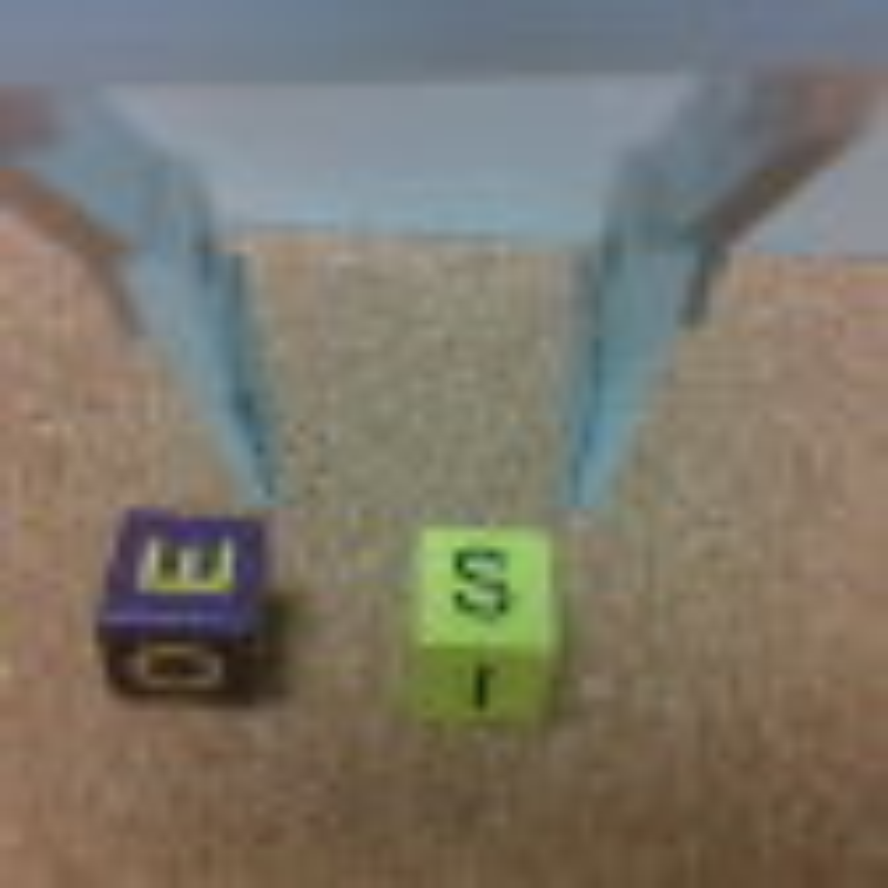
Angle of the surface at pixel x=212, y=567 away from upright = 89°
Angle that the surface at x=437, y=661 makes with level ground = 88°
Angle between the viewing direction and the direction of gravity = 42°
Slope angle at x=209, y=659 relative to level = 88°
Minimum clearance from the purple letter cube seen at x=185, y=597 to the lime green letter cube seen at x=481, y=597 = 3.6 centimetres
